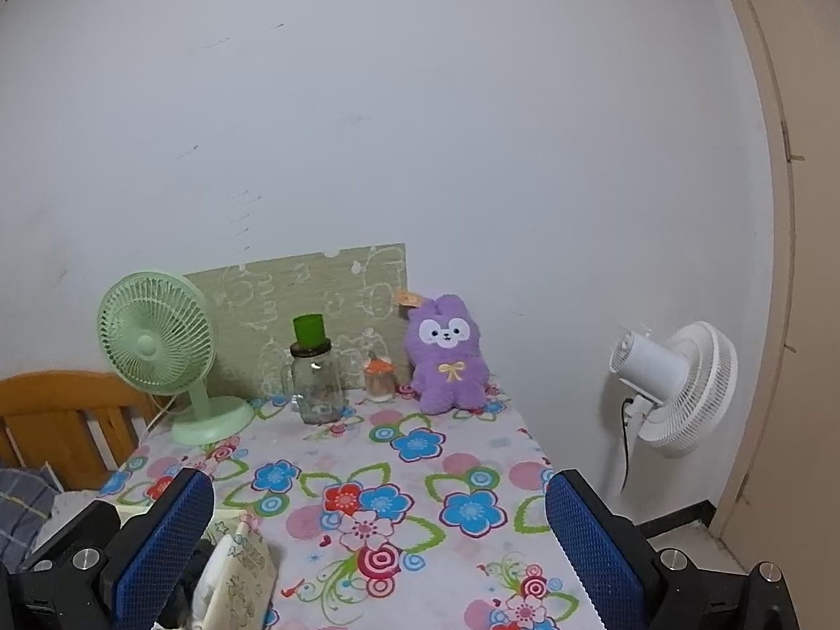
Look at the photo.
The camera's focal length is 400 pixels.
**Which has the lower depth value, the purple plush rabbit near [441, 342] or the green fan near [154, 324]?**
the green fan

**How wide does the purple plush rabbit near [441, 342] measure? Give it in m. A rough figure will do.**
~0.12 m

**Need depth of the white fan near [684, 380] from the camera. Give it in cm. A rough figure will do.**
~62 cm

